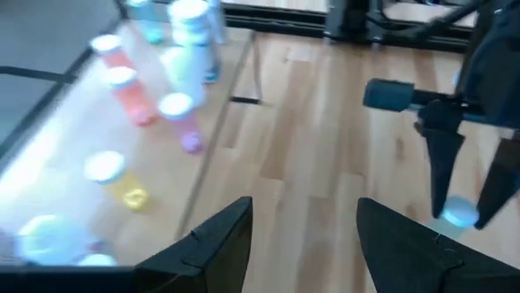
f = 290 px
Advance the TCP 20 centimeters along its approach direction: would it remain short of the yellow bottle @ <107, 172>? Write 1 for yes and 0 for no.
0

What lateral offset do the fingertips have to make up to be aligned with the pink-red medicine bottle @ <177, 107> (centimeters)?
Probably 10.4 centimeters to the left.

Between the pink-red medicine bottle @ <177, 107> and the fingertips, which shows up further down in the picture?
The fingertips are further down in the picture.

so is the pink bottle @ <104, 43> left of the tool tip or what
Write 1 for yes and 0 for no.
1

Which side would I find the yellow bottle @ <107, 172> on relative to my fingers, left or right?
Hmm, left.

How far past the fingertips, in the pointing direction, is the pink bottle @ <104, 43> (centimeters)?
Approx. 23.0 centimeters.

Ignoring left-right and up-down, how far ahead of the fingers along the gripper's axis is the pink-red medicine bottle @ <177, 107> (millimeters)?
Around 155 millimeters forward.

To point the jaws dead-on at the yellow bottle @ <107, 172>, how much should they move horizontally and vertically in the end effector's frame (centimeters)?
Go 14.5 centimeters to the left and 2.5 centimeters down.

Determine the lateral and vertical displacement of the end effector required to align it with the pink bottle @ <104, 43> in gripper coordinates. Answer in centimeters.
Aligning the claw with the pink bottle @ <104, 43> in the tool frame takes 20.3 centimeters to the left and 7.1 centimeters up.

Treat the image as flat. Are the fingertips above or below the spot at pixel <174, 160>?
In the image, the fingertips are below the spot at pixel <174, 160>.

